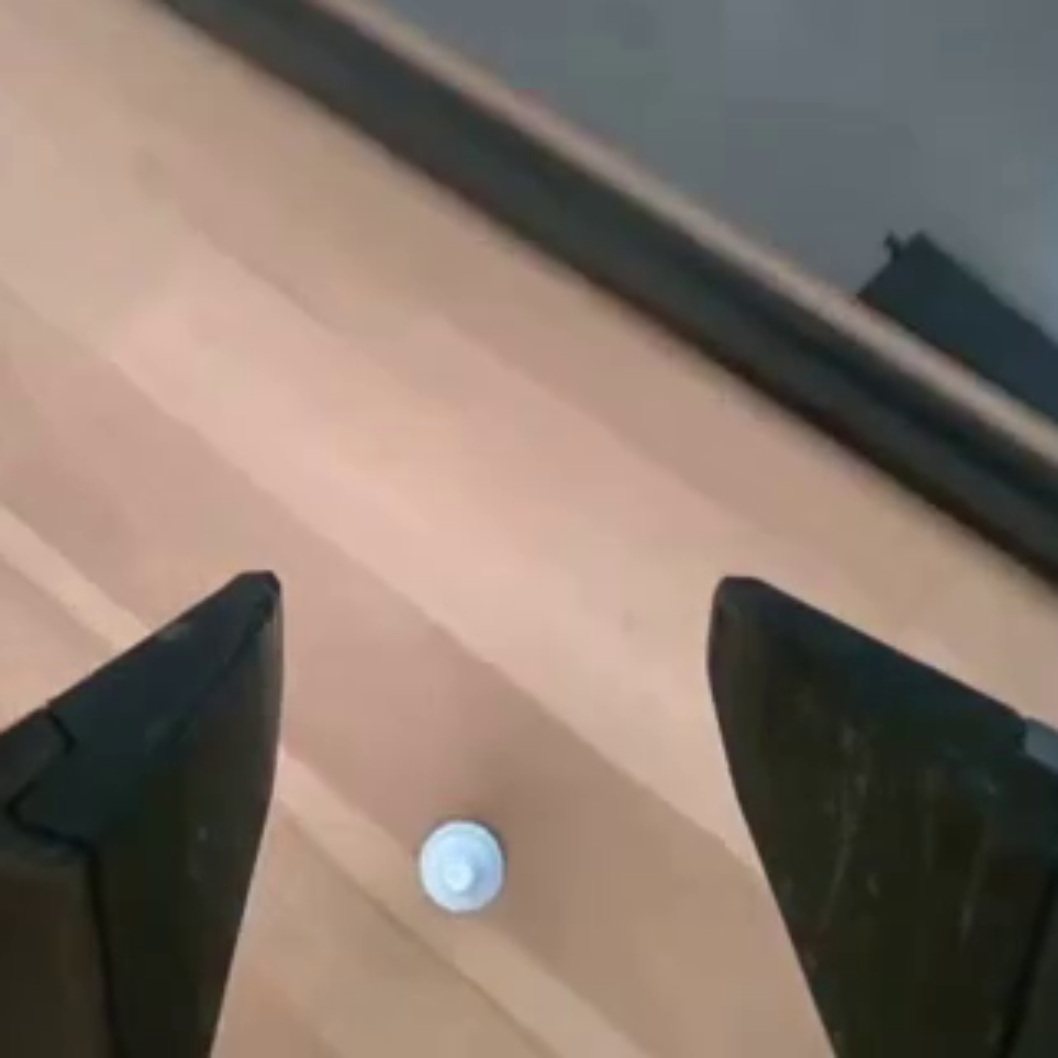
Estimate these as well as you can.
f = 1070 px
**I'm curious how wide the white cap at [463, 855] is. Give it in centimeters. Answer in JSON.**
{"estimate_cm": 1.9}

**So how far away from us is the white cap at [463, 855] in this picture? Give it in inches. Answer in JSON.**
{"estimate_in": 9.6}

